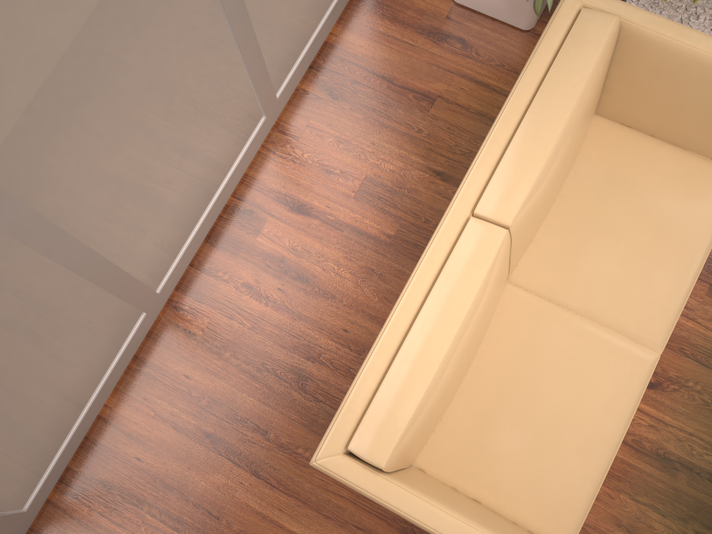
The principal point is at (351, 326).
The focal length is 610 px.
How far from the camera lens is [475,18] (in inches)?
115

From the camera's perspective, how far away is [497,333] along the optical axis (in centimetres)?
219

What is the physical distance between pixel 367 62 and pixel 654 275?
164 cm

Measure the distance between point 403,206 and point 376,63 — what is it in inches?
28.8

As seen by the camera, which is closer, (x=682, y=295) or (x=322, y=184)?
(x=682, y=295)

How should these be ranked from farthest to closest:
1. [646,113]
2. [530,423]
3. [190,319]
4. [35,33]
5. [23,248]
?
[190,319] > [646,113] > [530,423] > [23,248] > [35,33]

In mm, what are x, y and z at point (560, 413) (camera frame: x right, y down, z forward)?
(714, 296, 2096)

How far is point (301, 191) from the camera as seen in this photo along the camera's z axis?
9.17ft

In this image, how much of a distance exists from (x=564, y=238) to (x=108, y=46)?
5.28ft

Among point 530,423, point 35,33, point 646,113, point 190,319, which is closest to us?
point 35,33

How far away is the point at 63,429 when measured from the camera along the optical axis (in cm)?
244

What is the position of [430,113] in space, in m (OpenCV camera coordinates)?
(0.36, -0.98, 2.83)

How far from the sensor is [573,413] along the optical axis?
6.86ft

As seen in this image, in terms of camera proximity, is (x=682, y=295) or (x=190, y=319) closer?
(x=682, y=295)

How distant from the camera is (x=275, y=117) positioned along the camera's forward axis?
283 cm

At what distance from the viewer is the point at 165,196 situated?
2.31m

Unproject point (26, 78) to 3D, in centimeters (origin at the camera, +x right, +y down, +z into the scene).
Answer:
(-79, -60, 150)

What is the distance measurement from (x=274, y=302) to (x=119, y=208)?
2.66 feet

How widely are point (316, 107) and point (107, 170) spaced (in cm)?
124

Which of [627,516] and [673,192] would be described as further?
[627,516]

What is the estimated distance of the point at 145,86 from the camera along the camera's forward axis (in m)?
1.91

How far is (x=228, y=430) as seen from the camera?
2.60m

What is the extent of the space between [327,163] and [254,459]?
53.6 inches
